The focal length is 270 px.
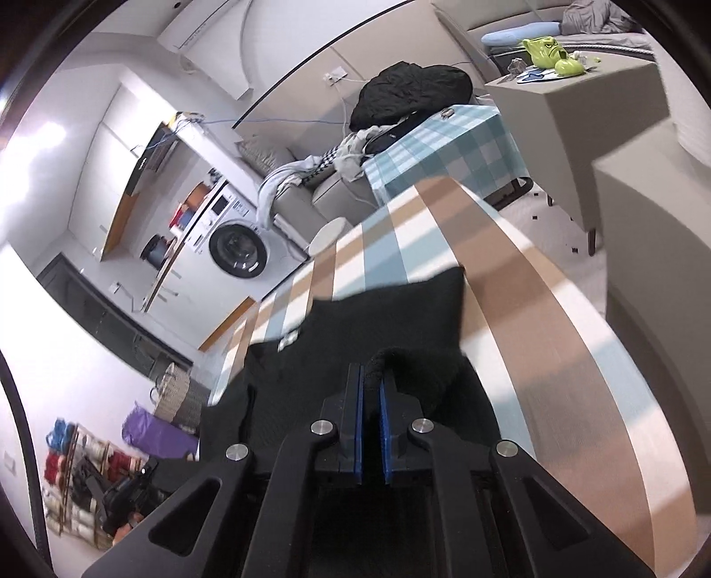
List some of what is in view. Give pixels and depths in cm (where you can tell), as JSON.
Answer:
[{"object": "table", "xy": [510, 266], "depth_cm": 24.1}, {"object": "grey cabinet", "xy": [577, 88]}]

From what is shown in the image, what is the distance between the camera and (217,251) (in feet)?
6.807

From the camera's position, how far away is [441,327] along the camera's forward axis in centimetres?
24.2

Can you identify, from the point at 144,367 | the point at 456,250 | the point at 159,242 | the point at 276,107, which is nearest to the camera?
the point at 456,250

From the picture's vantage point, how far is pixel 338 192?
1.635m

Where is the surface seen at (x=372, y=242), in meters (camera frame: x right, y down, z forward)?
(0.009, -0.111, 0.466)

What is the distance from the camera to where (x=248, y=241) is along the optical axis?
207.5 cm

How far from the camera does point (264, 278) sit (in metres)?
2.307

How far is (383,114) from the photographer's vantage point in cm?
135.1

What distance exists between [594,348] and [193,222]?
2526 millimetres

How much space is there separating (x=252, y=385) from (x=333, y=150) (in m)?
1.793

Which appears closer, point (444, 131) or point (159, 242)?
point (444, 131)

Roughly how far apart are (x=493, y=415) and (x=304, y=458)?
14.8 cm

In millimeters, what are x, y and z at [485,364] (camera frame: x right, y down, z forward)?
(95, 48, 203)

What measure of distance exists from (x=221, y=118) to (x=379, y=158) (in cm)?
155.1

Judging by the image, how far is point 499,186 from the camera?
899 mm

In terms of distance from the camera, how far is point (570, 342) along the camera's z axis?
0.161 meters

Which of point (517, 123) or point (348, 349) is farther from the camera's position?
point (517, 123)
